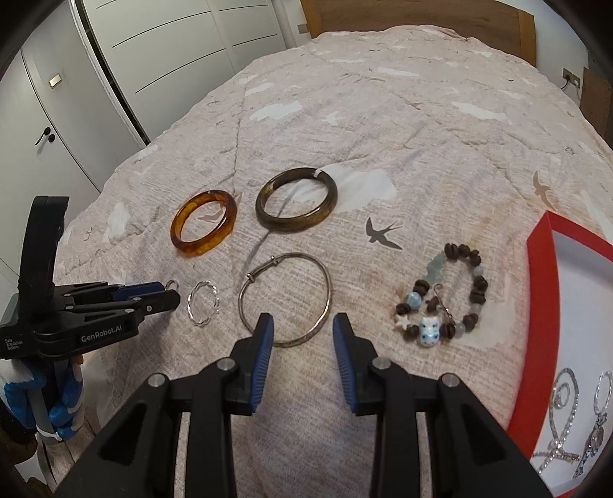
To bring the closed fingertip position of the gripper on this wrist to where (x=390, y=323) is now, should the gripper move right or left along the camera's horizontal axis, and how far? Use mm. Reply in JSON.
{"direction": "right", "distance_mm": 51}

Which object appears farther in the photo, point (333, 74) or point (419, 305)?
point (333, 74)

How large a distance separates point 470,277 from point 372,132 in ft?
0.67

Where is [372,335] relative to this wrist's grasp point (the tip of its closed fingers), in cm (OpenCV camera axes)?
(4.0, 0.9, 0.1)

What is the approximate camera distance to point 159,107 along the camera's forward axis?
0.78 meters

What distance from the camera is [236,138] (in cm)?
32.5

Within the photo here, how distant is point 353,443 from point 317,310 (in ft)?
0.29

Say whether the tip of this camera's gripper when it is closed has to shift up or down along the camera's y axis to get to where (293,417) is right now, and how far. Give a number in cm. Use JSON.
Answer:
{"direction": "down", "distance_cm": 5.7}

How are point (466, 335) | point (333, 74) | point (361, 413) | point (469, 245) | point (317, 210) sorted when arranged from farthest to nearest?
1. point (333, 74)
2. point (317, 210)
3. point (469, 245)
4. point (466, 335)
5. point (361, 413)

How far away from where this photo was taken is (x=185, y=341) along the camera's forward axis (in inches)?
6.60

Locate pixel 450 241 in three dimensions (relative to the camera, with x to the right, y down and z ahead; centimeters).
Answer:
(10.5, -1.2, 14.5)

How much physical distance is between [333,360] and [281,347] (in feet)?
0.11

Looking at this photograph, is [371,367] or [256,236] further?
[256,236]

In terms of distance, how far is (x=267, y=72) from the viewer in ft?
2.08

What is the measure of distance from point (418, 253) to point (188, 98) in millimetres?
1284

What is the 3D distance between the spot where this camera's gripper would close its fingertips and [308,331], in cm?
1.7

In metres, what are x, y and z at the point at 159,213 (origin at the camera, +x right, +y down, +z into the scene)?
(-0.181, -0.057, 0.255)

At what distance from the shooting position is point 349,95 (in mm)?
338

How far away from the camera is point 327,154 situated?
0.777 feet

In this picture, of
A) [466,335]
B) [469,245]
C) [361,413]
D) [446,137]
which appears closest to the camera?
[361,413]

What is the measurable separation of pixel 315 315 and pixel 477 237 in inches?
5.25

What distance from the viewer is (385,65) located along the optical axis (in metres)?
0.47

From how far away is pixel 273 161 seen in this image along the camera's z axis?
254mm

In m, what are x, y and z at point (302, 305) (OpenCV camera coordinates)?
(-0.001, 0.031, 0.154)

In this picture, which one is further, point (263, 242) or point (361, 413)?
point (263, 242)

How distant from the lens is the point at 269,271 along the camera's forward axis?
0.575 ft

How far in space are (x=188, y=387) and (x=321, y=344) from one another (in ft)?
0.29
